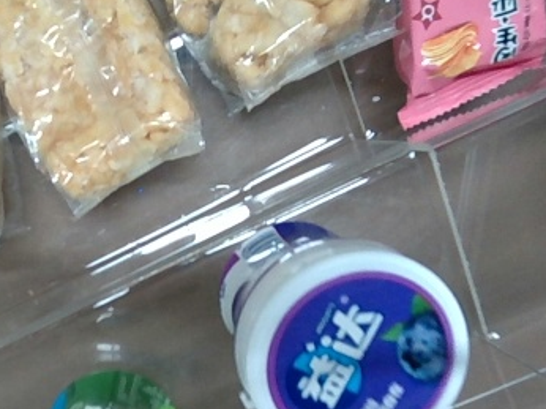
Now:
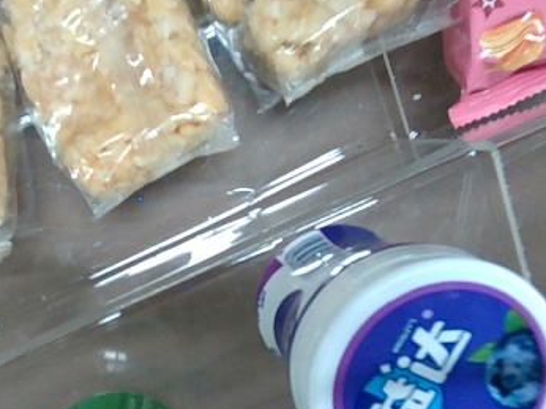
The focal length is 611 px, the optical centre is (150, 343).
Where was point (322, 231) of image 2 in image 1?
[276, 227]
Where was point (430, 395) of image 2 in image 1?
[350, 370]
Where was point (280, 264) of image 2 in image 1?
[237, 258]
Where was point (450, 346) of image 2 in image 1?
[365, 327]
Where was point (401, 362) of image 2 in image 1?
[324, 341]
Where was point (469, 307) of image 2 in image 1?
[380, 292]
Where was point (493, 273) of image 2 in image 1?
[401, 264]
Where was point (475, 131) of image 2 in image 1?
[423, 132]
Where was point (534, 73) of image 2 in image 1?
[474, 78]
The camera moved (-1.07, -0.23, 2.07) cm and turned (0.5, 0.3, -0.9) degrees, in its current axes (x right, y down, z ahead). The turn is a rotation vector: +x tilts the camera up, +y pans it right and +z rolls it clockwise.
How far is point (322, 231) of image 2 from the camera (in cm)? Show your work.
Same point in image 1: (276, 227)
Lens distortion: small
Without the rotation = (276, 227) rotated by (-0.5, -0.3, 0.9) degrees = (274, 235)
Parallax in x = 274 - 322 = -48 px
Pixels from centre = 274 - 150 = 124 px
Depth = (focal length * move right - pixels from centre * move ahead) / parallax = (611 * (-1.07) - 124 * 2.07) / (-48) = (-653.77 - 256.68) / (-48) = -910.45 / (-48) = 19.0 cm
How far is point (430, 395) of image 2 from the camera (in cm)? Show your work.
Same point in image 1: (350, 370)
Lens distortion: small
Without the rotation = (350, 370) rotated by (-0.5, -0.3, 0.9) degrees = (346, 378)
Parallax in x = 346 - 430 = -84 px
Pixels from centre = 346 - 150 = 196 px
Depth = (focal length * move right - pixels from centre * move ahead) / parallax = (611 * (-1.07) - 196 * 2.07) / (-84) = (-653.77 - 405.72) / (-84) = -1059.49 / (-84) = 12.6 cm
